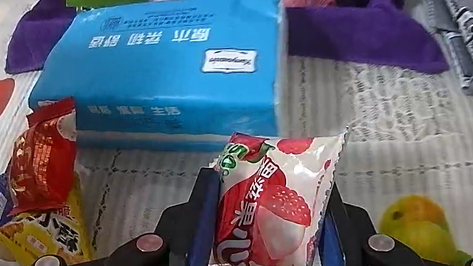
A person faces the camera. To push the red-and-white strawberry snack packet at pixel (x=275, y=183) toward the blue tissue pack at pixel (x=188, y=72), which way should they slide it, their left or right? right
Which way in the image would the red-and-white strawberry snack packet at pixel (x=275, y=183) need to slide to cover the blue tissue pack at pixel (x=188, y=72), right or left? left
